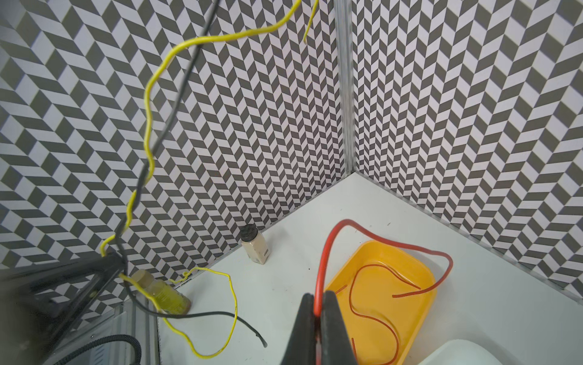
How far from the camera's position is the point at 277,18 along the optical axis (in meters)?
0.475

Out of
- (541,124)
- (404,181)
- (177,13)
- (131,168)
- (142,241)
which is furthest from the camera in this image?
(404,181)

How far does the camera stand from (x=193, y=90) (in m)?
0.438

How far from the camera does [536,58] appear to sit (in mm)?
309

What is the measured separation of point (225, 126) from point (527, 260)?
2.408 ft

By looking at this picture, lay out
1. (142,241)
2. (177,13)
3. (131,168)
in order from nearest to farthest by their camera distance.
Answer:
(177,13) → (131,168) → (142,241)

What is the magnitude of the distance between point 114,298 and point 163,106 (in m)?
0.483

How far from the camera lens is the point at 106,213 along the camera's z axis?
0.441m

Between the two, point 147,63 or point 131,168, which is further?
point 131,168

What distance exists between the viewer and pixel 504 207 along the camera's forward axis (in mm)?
431

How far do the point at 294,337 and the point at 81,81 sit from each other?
1.700 feet

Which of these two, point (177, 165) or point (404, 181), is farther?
point (404, 181)

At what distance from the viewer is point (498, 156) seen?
401 mm

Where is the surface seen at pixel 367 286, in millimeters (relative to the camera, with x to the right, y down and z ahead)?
(138, 210, 468)

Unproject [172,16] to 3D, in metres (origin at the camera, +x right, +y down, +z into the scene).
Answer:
(-0.250, -0.297, 0.374)

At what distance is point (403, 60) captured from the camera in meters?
0.478

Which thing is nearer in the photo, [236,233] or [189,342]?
[189,342]

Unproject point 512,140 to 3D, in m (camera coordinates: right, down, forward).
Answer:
(0.377, -0.084, 0.374)

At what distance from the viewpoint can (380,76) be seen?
0.549m

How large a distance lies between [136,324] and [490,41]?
2.968 ft

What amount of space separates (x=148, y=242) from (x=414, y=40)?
771mm

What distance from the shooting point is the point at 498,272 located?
441mm

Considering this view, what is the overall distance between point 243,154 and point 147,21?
0.294 metres
